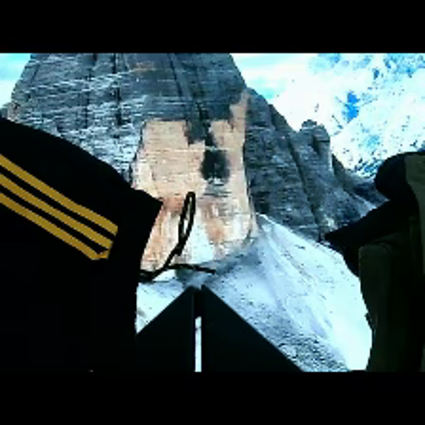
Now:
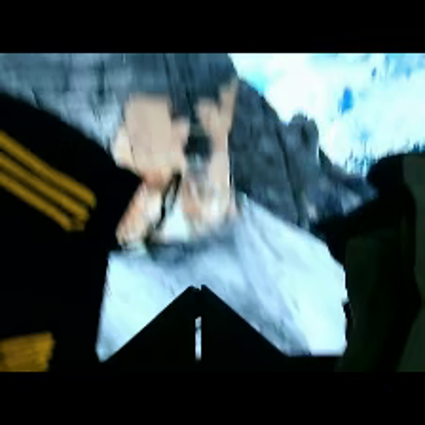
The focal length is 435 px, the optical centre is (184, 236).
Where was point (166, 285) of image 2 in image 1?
hidden
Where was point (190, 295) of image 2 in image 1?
on the gripper
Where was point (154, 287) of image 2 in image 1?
hidden
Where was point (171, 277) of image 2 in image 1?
hidden
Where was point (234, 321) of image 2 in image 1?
on the gripper
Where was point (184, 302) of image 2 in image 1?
on the gripper
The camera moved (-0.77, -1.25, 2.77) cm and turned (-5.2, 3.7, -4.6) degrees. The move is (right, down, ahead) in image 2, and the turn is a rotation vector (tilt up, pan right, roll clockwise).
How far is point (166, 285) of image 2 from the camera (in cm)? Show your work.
Match in image 1: hidden, so can't triangulate
Estimated depth ≈ 51.6 cm
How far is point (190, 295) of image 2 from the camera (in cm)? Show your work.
Match in image 1: it moves with the camera, so can't triangulate
Estimated depth ≈ 18.3 cm
